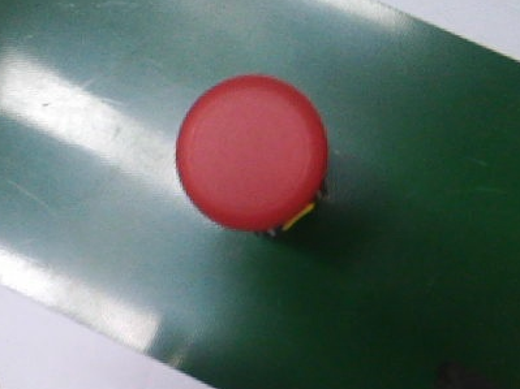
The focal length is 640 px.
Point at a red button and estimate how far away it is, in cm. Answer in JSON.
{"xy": [253, 154], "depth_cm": 12.3}
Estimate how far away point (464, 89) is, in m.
0.223
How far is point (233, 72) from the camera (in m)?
0.231
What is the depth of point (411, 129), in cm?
22.5
